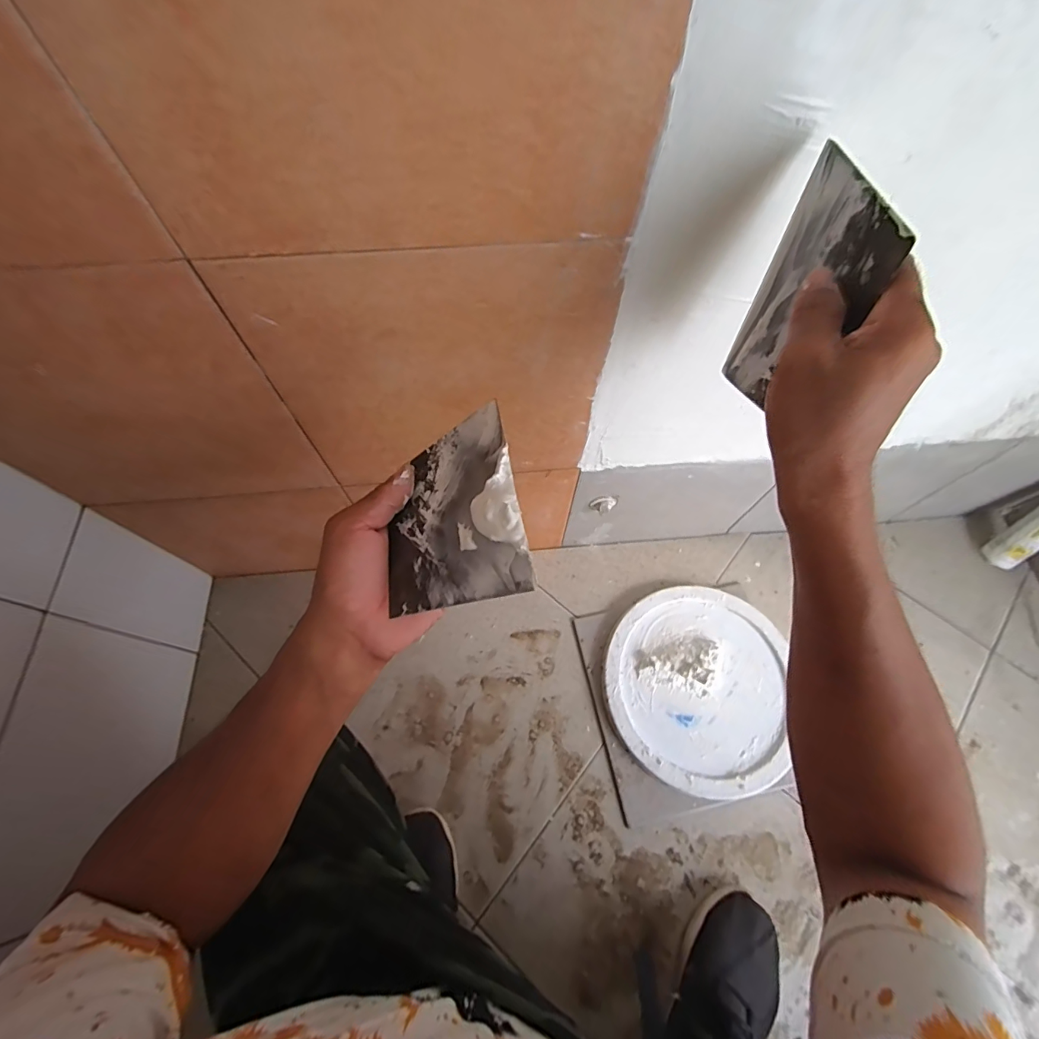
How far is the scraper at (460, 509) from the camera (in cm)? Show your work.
Edge pixels: (488, 403), (486, 599)
Real size ≈ 12.4 cm
Size in the image = √((488 − 486)² + (599 − 403)²) = 196 px
Focal length ≈ 460 px
Distance from the camera = focal length × real size / size in the image = 460 × 12.4 / 196 = 29.1 cm
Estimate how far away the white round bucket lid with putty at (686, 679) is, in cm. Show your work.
Edge pixels: (697, 586), (697, 798)
Real size ≈ 32.2 cm
Size in the image = 798 − 586 = 212 px
Distance from the camera = focal length × real size / size in the image = 460 × 32.2 / 212 = 69.9 cm
